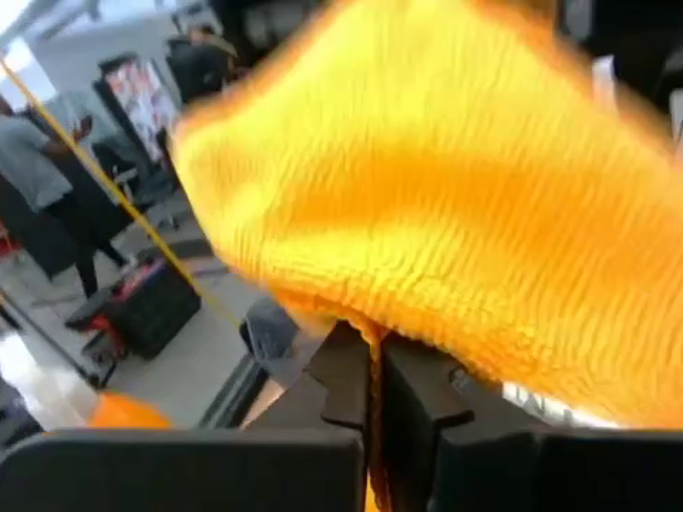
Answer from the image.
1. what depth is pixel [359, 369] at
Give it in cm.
7.6
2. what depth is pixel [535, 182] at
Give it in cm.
9.4
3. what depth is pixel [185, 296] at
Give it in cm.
291.7
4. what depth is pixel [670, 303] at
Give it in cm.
8.9
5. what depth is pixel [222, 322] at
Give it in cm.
271.0
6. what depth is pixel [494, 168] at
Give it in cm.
9.6
